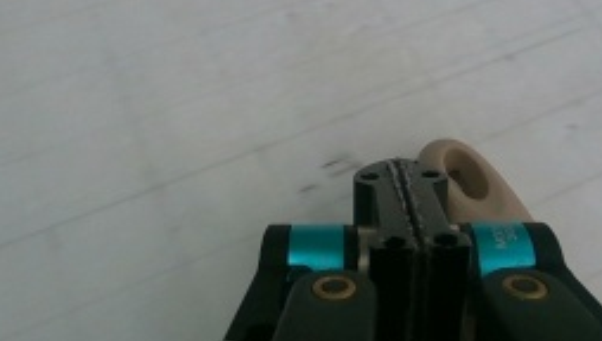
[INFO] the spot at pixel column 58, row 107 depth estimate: 5.0 inches.
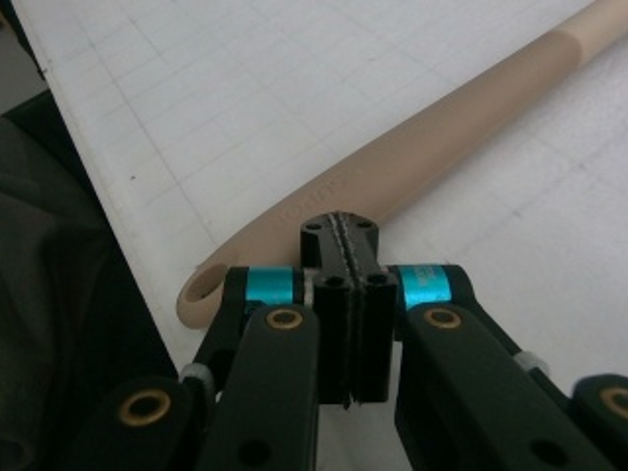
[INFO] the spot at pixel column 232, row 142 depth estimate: 6.1 inches.
